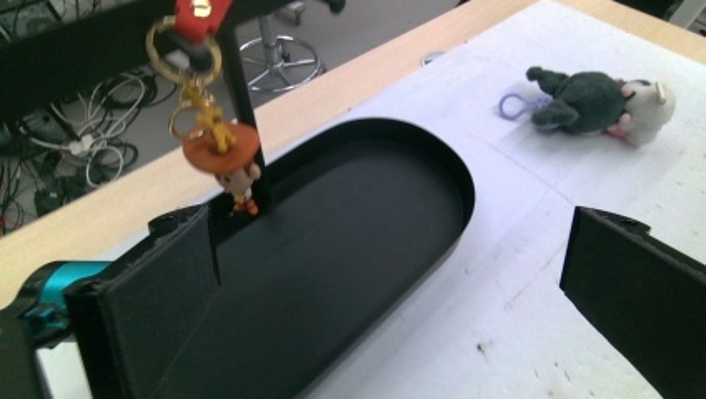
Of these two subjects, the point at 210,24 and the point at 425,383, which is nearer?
the point at 210,24

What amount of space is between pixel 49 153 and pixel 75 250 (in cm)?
115.1

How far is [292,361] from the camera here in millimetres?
245

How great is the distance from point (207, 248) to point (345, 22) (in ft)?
5.962

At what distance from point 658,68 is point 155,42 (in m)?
0.567

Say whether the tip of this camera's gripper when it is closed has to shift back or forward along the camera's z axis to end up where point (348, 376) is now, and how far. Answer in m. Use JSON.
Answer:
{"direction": "forward", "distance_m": 0.128}

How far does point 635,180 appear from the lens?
1.134ft

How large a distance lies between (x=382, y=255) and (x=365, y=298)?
39mm

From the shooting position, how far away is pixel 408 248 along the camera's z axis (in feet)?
0.973

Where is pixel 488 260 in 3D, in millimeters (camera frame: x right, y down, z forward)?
(110, 49, 293)

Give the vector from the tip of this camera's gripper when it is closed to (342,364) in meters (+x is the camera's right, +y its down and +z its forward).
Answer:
(-0.017, 0.105, 0.132)

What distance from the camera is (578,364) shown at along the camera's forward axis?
248 mm

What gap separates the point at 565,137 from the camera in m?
0.377

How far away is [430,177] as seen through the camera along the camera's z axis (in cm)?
34.0

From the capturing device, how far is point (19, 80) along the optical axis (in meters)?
0.129

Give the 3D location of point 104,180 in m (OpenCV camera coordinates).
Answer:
(-0.771, -0.060, 1.110)

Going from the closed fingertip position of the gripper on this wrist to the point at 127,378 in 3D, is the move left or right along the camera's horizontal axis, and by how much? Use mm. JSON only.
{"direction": "left", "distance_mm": 45}

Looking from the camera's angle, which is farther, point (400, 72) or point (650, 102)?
point (400, 72)

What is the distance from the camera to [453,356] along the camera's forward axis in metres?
0.250

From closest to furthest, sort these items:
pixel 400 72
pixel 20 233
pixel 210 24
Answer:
pixel 210 24
pixel 20 233
pixel 400 72

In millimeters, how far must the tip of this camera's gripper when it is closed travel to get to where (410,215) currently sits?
206

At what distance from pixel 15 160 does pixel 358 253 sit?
1.401 meters

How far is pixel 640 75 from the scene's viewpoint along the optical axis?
444 millimetres

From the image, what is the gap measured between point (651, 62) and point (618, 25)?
114mm

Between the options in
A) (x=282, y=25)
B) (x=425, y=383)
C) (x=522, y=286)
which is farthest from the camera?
(x=282, y=25)

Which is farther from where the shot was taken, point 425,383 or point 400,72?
point 400,72

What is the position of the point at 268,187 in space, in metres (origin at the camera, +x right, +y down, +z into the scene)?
(-0.072, -0.011, 0.307)
